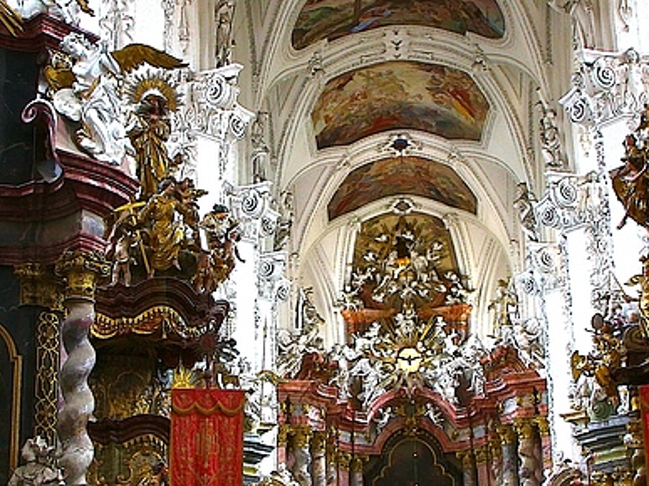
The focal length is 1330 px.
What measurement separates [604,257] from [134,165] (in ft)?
34.2

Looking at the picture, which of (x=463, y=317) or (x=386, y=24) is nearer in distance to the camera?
(x=386, y=24)

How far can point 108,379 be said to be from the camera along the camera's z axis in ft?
46.0

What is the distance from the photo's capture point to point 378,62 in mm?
27166

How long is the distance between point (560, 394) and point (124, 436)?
12600 millimetres

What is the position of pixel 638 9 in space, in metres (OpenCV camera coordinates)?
(4.21, -3.14, 18.12)

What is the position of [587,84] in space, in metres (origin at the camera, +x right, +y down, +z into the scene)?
(3.63, -2.18, 18.58)

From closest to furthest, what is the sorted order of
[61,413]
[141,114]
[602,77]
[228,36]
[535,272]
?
[61,413] < [141,114] < [602,77] < [228,36] < [535,272]

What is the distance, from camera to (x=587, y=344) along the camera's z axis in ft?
75.3

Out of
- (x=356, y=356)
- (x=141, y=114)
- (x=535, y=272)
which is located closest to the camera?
(x=141, y=114)

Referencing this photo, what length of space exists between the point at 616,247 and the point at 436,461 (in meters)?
12.1

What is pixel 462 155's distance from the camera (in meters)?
30.4

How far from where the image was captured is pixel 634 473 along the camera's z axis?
48.4ft

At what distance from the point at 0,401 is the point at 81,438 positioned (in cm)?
67

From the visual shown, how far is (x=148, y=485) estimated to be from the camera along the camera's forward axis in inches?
498

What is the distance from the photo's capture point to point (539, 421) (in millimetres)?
27153

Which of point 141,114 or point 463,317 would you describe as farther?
point 463,317

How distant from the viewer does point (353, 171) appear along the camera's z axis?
31.3m

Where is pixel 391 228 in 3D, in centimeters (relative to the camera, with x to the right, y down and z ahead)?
(171, -36, 3403)

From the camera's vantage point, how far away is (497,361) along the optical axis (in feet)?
94.8

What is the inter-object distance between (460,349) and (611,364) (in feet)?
53.2

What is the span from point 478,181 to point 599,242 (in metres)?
9.90

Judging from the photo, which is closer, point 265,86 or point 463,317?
point 265,86
